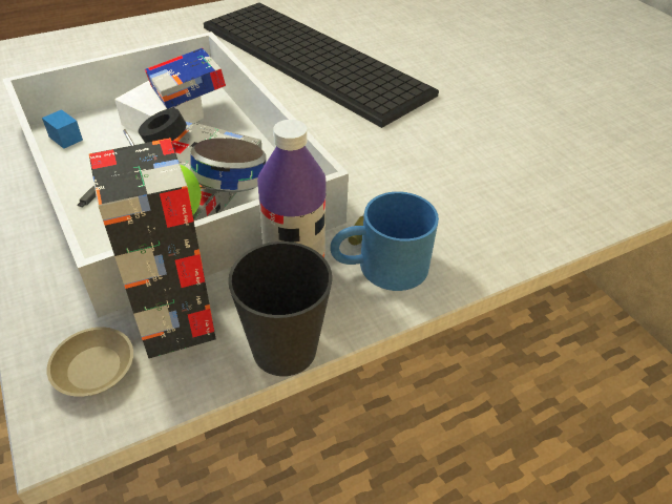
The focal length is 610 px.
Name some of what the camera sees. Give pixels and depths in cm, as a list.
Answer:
- bottle (292, 190): 55.6 cm
- box (185, 78): 81.1 cm
- mug (389, 253): 62.3 cm

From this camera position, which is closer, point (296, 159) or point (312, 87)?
point (296, 159)

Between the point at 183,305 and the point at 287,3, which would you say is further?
the point at 287,3

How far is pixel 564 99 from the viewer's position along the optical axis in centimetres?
95.2

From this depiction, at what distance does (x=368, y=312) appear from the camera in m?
0.638

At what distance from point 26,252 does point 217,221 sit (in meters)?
0.240

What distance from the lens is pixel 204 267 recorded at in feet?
2.156

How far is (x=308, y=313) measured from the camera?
1.654ft

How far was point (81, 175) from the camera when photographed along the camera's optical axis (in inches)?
30.79

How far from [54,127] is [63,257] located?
222 millimetres

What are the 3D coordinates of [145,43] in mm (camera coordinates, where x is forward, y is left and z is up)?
(1050, 331, 362)

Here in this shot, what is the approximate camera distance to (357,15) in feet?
3.775

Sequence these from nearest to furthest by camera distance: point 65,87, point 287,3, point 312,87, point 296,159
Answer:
point 296,159 < point 65,87 < point 312,87 < point 287,3

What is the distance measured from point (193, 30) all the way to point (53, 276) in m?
0.604

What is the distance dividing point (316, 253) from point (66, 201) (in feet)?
1.240

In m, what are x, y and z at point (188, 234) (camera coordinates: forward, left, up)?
(0.501, 0.122, 0.014)

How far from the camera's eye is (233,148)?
2.273ft

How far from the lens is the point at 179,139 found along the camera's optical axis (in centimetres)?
78.9
